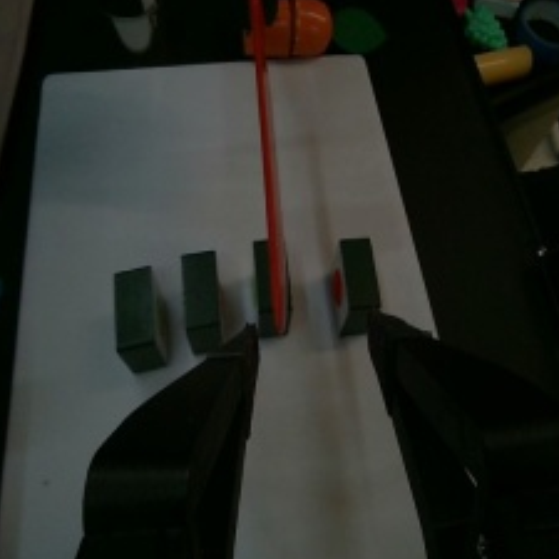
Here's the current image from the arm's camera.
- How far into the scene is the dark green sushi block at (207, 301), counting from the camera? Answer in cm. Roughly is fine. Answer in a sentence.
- The dark green sushi block at (207, 301) is at a depth of 21 cm.
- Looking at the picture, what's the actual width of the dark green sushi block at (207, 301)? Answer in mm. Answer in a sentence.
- To fit around the dark green sushi block at (207, 301), the fingers should spread 17 mm.
